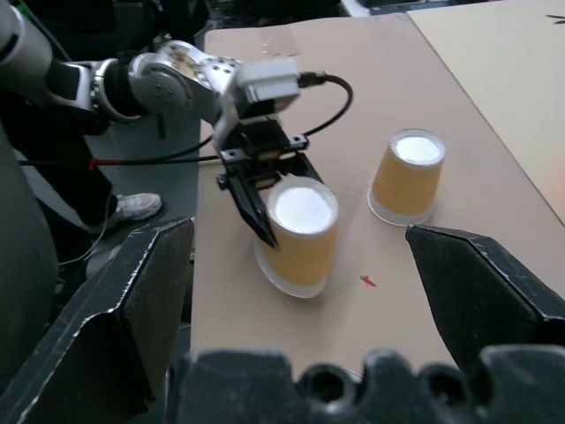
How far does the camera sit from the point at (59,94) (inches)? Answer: Approximately 14.0 in
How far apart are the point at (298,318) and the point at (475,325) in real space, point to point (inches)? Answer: Approximately 10.1 in
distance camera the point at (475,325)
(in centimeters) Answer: Approximately 7.5 cm
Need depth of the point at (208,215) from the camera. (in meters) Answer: Approximately 0.391 m
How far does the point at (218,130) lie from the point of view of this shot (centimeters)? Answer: Approximately 30.8 cm
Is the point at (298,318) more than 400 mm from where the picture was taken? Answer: No
